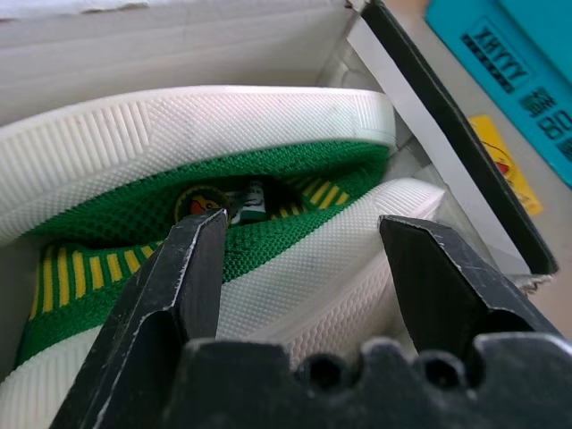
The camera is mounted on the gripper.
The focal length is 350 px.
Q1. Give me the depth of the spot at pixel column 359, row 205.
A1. 12.2 centimetres

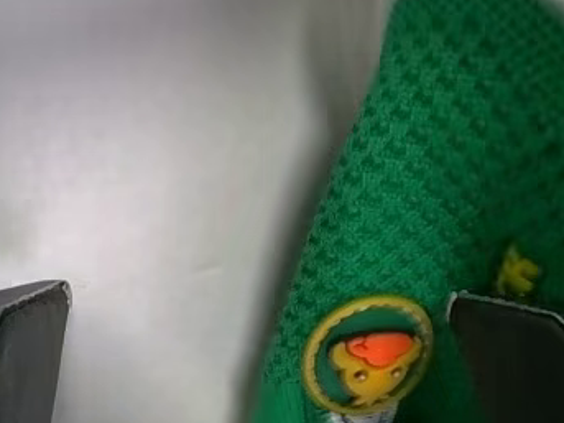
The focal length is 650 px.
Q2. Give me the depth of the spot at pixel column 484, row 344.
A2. 9.0 centimetres

